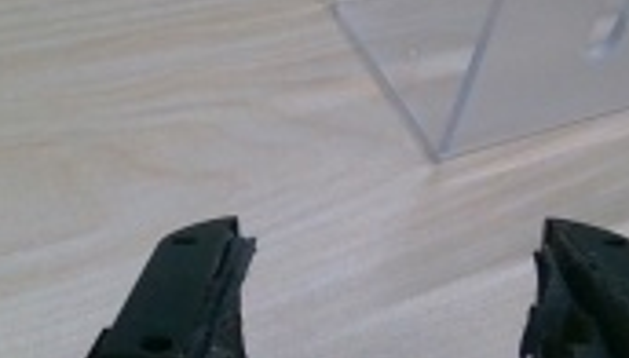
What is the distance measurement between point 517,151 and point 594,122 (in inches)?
1.08

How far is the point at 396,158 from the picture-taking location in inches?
7.94

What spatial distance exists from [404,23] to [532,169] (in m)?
0.058

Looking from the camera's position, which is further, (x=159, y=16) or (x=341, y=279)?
(x=159, y=16)

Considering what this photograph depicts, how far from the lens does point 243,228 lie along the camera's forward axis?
7.18 inches

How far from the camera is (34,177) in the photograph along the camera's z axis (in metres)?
0.184

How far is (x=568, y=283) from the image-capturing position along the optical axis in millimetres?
97

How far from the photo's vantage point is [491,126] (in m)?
0.198

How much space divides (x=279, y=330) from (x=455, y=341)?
3.8cm

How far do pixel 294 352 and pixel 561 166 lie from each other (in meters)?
0.090

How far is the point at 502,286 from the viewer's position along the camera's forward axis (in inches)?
7.09

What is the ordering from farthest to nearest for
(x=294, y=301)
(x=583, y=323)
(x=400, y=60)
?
(x=400, y=60) > (x=294, y=301) > (x=583, y=323)

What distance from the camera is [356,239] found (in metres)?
0.184

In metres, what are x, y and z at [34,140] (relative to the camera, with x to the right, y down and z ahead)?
(-0.067, -0.009, 0.191)

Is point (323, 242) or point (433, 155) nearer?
point (323, 242)

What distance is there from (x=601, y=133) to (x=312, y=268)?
9.3 cm

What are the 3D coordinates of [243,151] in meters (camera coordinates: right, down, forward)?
(-0.017, -0.006, 0.197)

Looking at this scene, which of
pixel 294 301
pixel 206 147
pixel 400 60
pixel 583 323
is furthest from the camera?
pixel 400 60

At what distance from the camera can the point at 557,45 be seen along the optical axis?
179mm

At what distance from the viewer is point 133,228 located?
0.586 feet

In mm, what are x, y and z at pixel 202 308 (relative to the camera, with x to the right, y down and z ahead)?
(-12, 14, 83)

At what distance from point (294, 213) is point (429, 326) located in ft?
0.136
